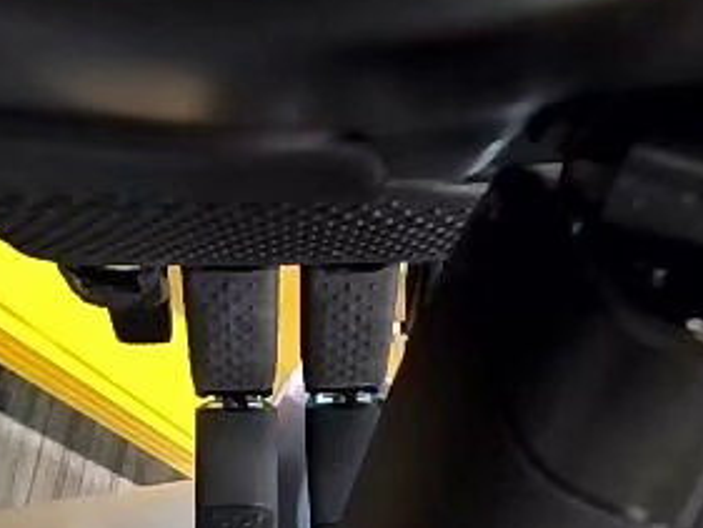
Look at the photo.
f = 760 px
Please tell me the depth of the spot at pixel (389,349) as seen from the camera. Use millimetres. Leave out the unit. 160
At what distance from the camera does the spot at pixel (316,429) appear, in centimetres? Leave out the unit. 16.4
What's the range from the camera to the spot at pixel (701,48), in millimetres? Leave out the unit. 52
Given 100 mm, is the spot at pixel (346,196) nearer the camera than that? yes
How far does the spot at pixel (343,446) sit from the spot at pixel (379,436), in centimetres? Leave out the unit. 9.8
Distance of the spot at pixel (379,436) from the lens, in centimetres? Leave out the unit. 6.9
